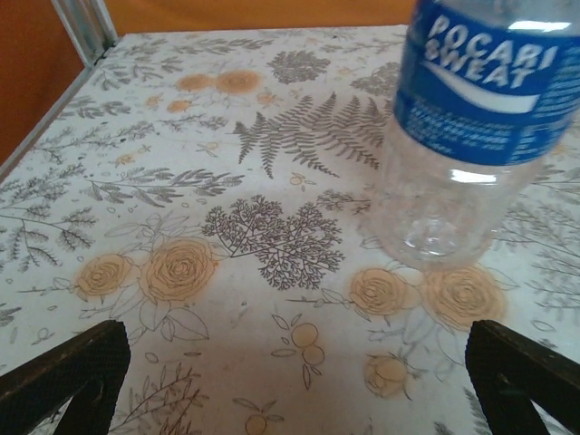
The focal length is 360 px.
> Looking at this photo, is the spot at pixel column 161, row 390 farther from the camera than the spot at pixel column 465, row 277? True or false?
False
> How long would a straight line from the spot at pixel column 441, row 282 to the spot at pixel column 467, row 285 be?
1.2cm
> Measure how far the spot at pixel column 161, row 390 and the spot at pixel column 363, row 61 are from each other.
31.0cm
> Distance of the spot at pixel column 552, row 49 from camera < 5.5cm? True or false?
False
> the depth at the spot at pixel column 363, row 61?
33.0cm
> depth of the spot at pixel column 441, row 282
17.8cm
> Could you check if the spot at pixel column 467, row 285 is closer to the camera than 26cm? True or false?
True
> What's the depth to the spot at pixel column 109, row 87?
32.7cm
